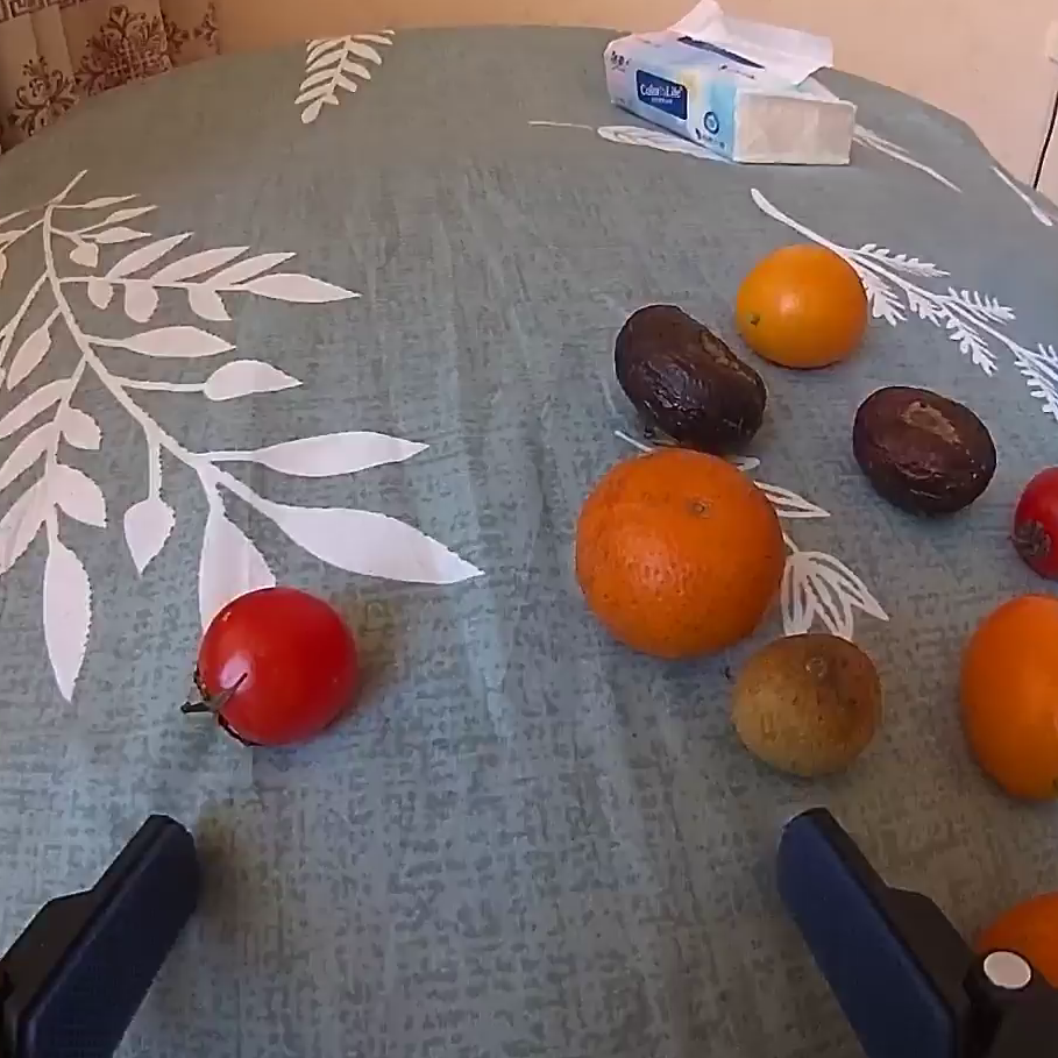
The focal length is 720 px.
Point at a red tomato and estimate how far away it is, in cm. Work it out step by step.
Pixel: (277, 660)
Endpoints: (201, 647), (354, 687)
Apparent span = √((354 - 201)² + (687 - 647)²) = 158 px
Actual span ≈ 2.7 cm
Depth = focal length × actual span / apparent span = 720 × 2.7 / 158 = 12.3 cm
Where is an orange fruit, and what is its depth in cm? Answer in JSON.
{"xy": [679, 549], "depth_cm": 11.7}
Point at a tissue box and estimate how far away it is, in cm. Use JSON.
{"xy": [691, 87], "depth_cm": 28.5}
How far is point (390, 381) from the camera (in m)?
0.19
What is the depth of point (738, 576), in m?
0.12
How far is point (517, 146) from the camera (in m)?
0.29
